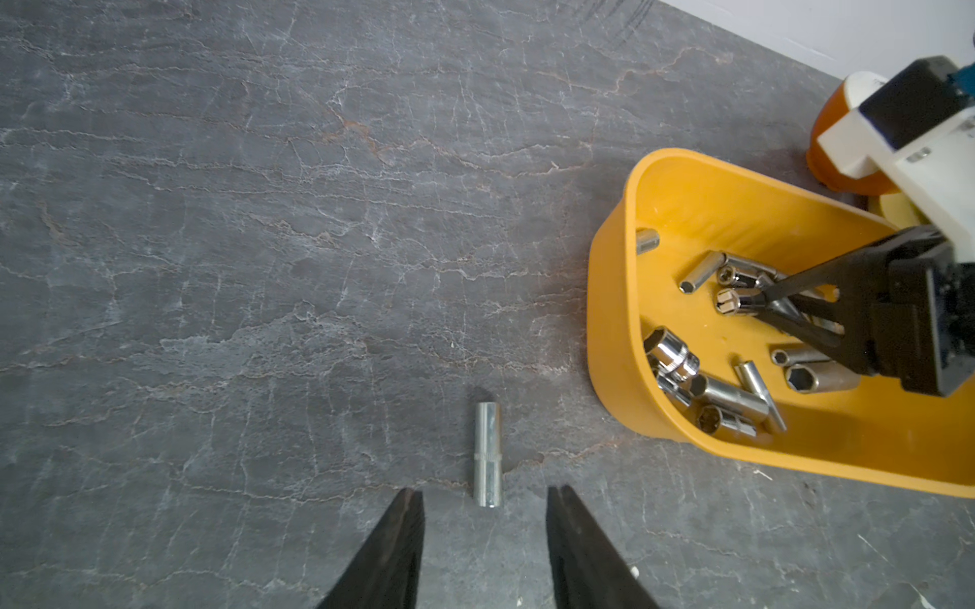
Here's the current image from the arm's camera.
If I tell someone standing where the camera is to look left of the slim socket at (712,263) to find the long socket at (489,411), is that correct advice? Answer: Yes
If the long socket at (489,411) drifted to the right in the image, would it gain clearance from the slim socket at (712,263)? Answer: No
